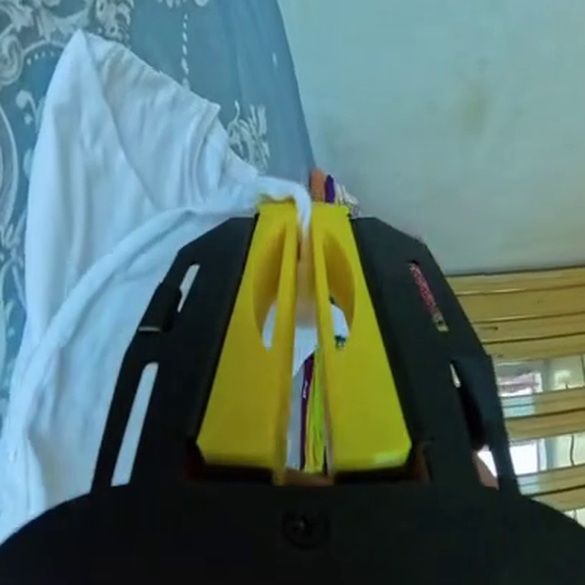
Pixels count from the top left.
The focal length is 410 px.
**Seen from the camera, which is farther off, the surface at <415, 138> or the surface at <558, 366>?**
The surface at <558, 366>.

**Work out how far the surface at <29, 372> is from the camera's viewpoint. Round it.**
~22 centimeters.

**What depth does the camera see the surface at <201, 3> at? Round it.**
~44 centimeters.

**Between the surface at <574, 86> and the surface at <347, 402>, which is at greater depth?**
The surface at <574, 86>.

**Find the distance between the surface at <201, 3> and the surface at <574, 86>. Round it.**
~113 centimeters.

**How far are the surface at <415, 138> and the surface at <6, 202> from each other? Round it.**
~128 centimeters.

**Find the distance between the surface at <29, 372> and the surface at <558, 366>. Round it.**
~235 centimeters.

